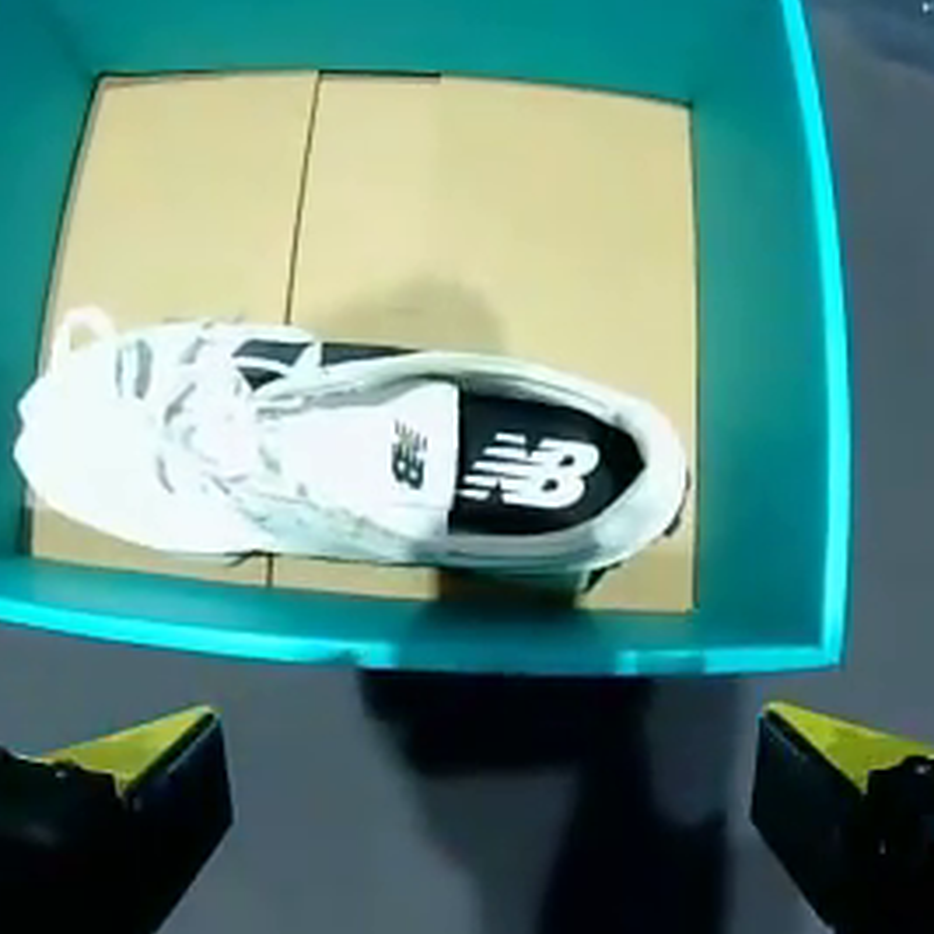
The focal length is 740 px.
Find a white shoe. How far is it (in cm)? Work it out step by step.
Location: (351, 453)
Edges: (345, 559), (362, 350)
Size in the image = √((362 - 345)² + (559 - 350)²) = 210 px
Actual size ≈ 7.8 cm
Distance from the camera = focal length · actual size / size in the image = 740 · 7.8 / 210 = 27.5 cm
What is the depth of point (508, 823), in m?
0.349
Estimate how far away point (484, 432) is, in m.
0.298
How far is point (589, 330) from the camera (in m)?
0.372
